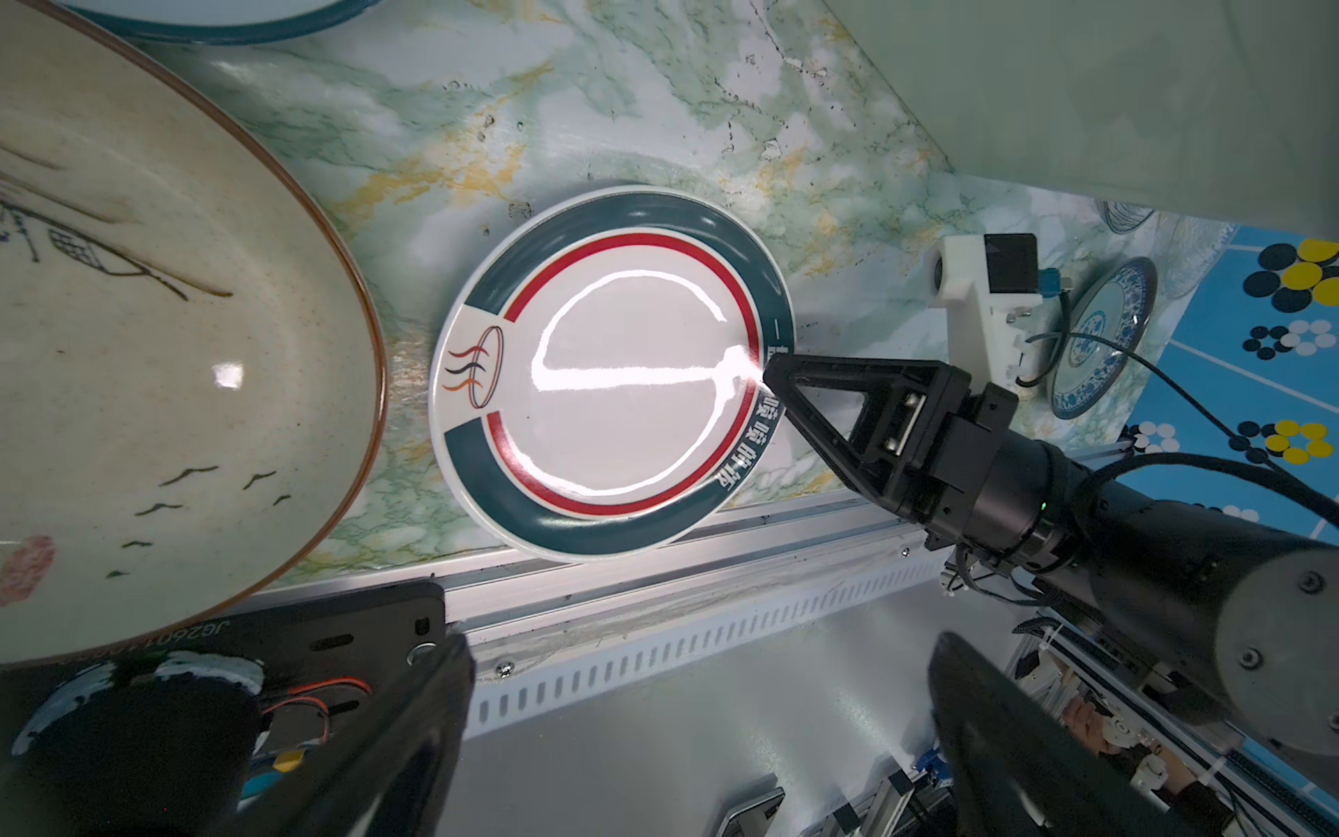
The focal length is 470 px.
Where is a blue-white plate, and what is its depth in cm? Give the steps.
Location: (607, 413)
Opposite edges: (576, 558), (643, 187)
Size in pixels = sqrt((643 - 576)^2 + (558 - 187)^2) = 377 px
Actual size: about 18.0 cm
Depth = focal length * actual size / size in pixels = 470 * 18.0 / 377 = 22.4 cm
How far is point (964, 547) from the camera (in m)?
0.23
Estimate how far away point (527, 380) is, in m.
0.22
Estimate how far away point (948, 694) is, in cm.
8.8
